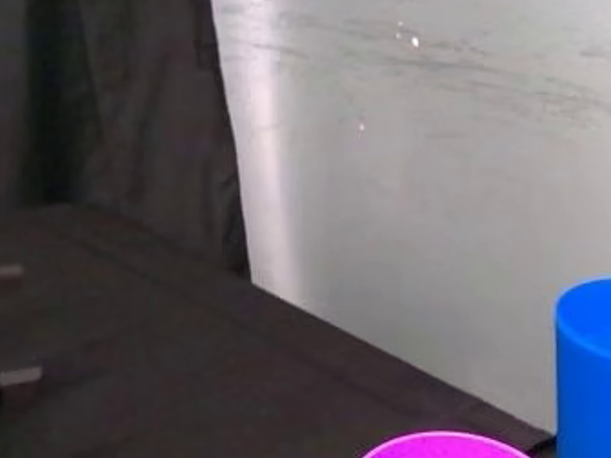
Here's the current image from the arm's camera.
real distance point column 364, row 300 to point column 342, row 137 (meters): 0.24
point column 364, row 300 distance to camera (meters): 1.03
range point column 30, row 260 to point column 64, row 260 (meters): 0.03
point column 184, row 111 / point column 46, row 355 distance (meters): 0.47
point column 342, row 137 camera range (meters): 0.96
